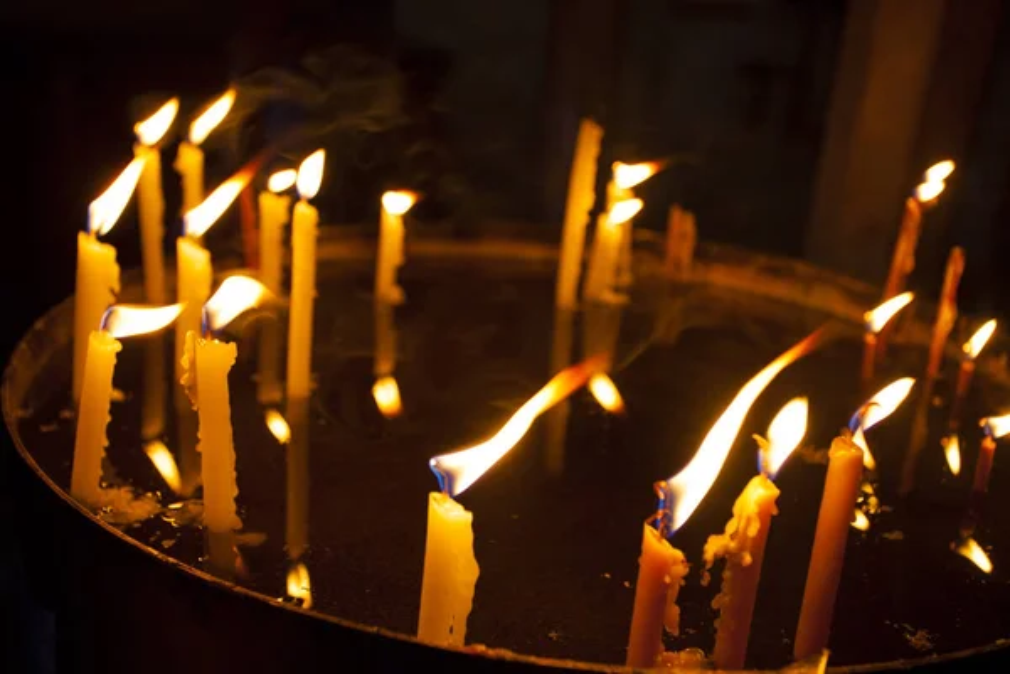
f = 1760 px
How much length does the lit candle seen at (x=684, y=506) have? 5.4 inches.
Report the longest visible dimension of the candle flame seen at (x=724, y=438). 3.6 inches.
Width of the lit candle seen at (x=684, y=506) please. 0.6 inches.
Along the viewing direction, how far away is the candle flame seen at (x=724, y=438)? 26.5 inches.
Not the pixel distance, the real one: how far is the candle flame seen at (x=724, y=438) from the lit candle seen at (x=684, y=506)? 1.8 inches.
